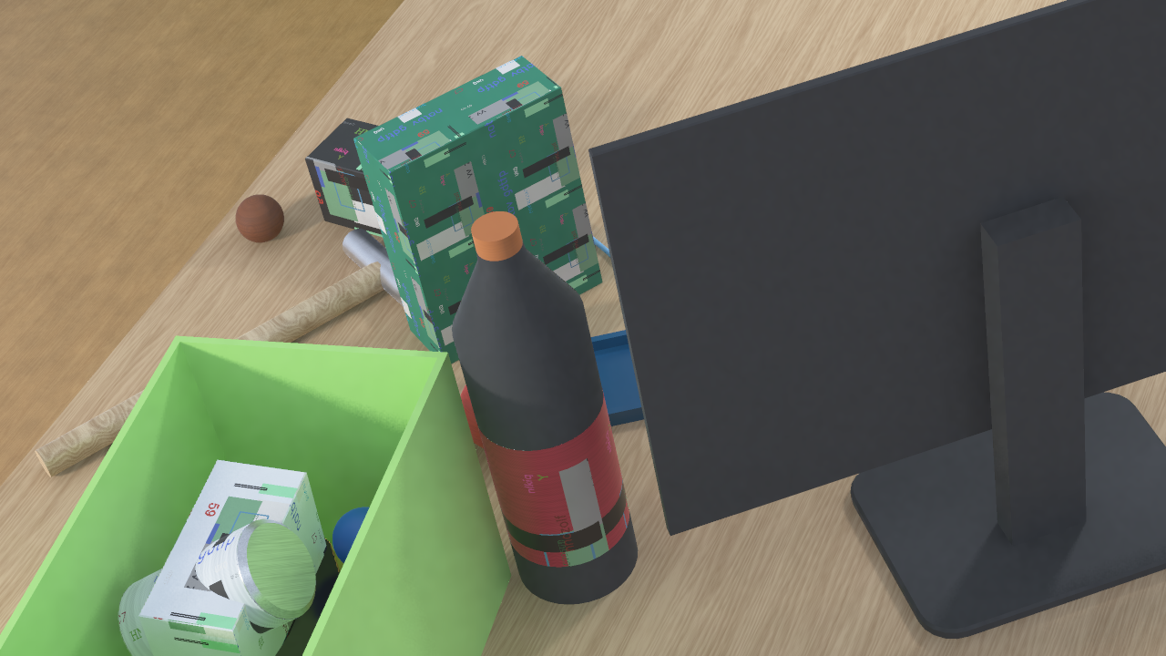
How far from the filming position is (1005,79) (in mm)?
1233

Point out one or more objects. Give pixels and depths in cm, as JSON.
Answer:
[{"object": "monitor", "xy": [918, 305], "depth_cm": 132.5}, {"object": "box", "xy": [216, 515], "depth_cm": 134.8}]

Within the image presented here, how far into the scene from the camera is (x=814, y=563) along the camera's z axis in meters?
1.48

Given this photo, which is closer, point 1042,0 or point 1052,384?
point 1052,384

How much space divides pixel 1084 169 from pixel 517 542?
467 mm

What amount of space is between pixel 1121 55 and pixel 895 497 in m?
0.39

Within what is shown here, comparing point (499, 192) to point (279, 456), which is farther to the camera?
point (499, 192)

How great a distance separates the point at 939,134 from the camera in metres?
1.25

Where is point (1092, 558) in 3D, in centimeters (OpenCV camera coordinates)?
(34.6, 15.6, 143.2)

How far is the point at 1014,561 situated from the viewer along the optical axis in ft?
4.73

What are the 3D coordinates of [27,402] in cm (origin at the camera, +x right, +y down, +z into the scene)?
(-81.0, 10.8, 307.5)

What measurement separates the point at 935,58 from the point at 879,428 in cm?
28.0

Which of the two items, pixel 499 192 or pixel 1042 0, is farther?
pixel 1042 0

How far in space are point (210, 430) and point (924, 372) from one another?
1.642ft

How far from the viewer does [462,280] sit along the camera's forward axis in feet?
5.47

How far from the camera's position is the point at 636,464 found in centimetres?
158.7

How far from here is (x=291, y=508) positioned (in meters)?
1.35

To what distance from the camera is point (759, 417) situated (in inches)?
52.99
